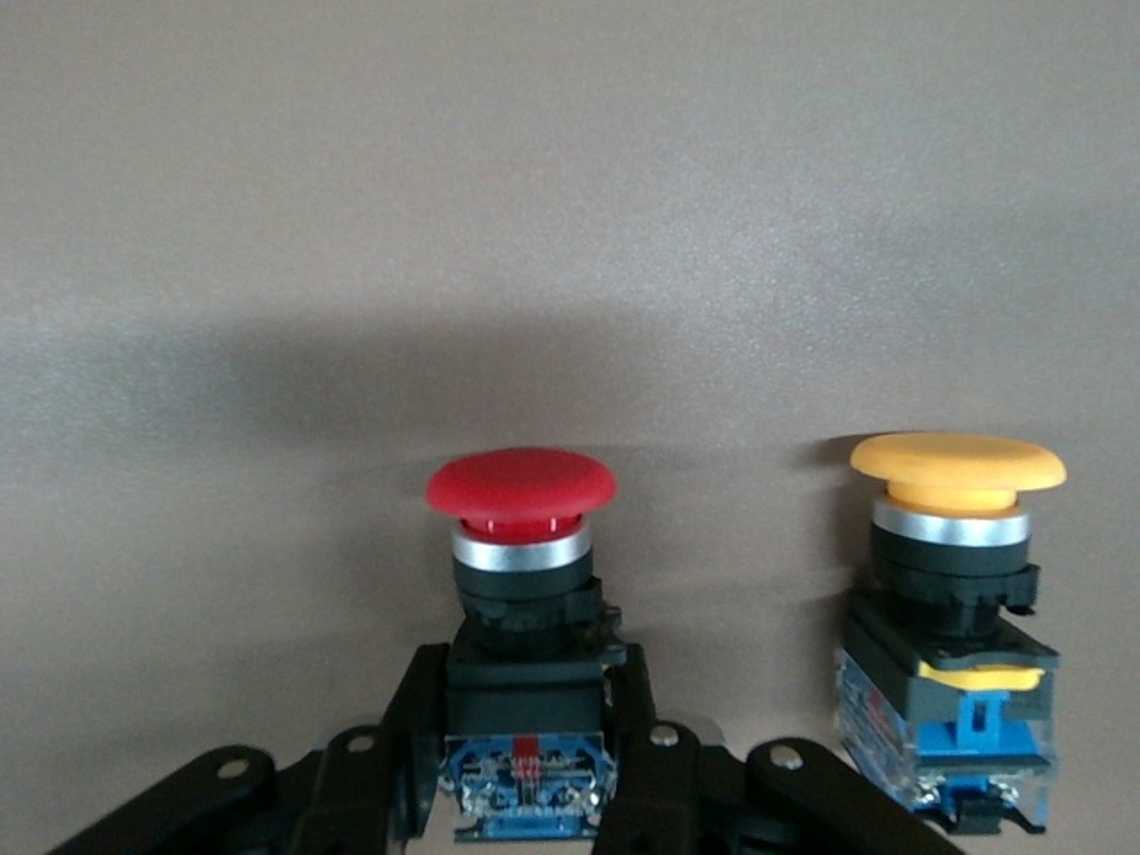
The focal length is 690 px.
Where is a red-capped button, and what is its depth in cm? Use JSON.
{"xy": [512, 494], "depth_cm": 12.9}
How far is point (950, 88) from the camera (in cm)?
14.8
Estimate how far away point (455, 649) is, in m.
0.14
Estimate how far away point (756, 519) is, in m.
0.16
